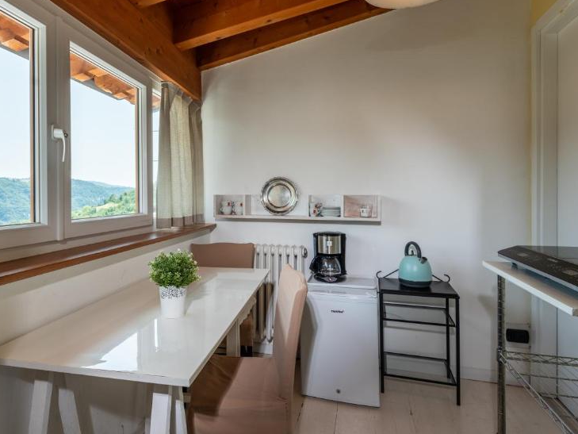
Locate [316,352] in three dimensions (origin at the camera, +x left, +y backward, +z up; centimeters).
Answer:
(-15, -215, -82)

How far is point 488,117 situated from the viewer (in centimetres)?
243

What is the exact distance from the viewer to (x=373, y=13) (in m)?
2.47

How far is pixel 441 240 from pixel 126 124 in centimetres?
222

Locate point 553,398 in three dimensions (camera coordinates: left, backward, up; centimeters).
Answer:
(-156, -235, -108)

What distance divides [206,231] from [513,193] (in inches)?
83.8

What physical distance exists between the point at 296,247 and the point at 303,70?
136 cm

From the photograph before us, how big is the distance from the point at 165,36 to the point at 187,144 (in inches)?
28.2

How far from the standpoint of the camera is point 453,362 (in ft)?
8.23

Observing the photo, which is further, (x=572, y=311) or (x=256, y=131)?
(x=256, y=131)

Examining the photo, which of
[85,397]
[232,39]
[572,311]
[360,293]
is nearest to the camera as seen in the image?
[572,311]

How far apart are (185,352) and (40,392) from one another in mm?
472

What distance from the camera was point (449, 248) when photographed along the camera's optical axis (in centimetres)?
250

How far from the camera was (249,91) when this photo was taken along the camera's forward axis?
2.65 metres

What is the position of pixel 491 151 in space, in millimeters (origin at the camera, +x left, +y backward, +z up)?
(-1318, -2435, 445)

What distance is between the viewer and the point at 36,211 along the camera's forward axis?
1265 millimetres

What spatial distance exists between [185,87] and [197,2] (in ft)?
1.85

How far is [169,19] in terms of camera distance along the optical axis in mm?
2120

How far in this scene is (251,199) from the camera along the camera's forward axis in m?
2.68

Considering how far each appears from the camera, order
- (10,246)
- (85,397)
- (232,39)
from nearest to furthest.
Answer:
(10,246) < (85,397) < (232,39)

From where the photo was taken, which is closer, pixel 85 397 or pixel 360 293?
pixel 85 397

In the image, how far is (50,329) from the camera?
1.09m

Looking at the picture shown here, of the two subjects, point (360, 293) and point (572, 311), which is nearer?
point (572, 311)
